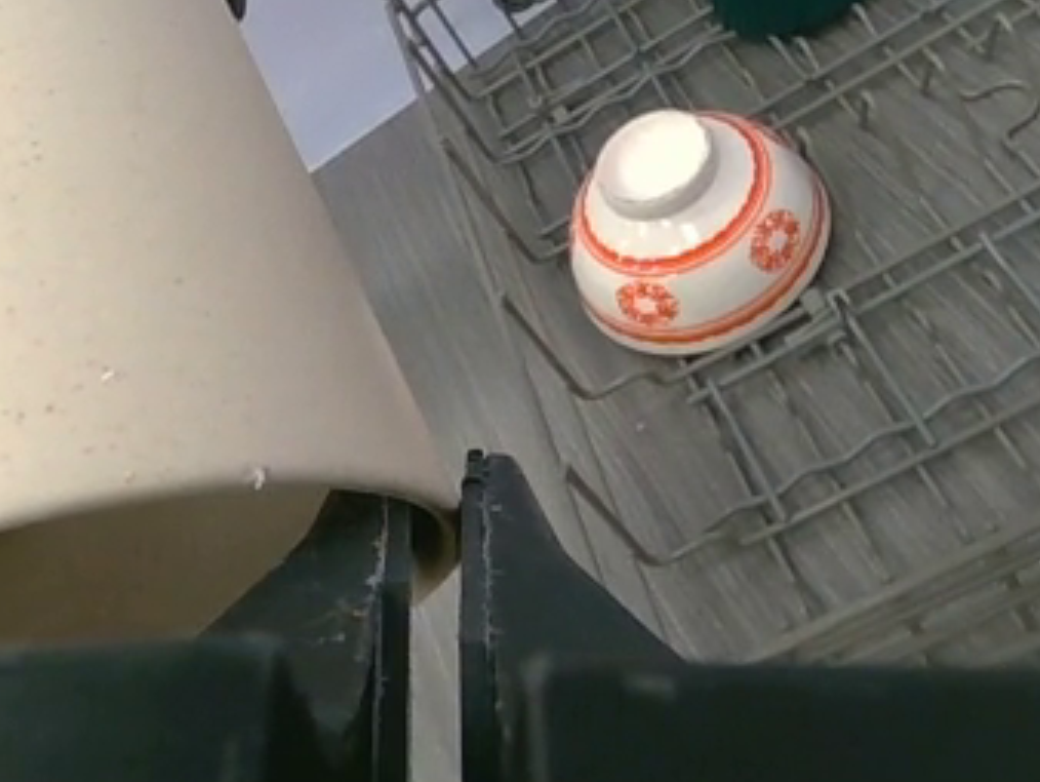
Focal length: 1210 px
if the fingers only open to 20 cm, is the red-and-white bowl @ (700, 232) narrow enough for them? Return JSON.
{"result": true}
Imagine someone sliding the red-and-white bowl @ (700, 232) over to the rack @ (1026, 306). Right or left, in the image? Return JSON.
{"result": "right"}
